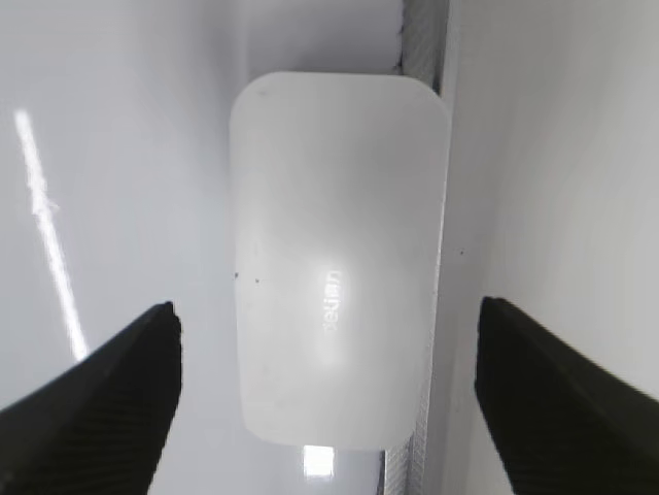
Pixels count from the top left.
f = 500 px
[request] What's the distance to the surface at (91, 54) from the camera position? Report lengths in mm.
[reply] Approximately 165 millimetres
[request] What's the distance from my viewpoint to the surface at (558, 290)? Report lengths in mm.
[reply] Approximately 197 millimetres
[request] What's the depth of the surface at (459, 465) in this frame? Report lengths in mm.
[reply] Approximately 234 millimetres
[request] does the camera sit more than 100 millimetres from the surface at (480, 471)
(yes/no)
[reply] Yes
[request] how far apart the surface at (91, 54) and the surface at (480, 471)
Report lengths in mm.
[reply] Approximately 234 millimetres
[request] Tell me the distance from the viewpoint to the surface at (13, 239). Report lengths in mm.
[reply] Approximately 194 millimetres
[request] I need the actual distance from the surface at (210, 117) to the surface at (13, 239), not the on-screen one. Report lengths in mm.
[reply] Approximately 93 millimetres
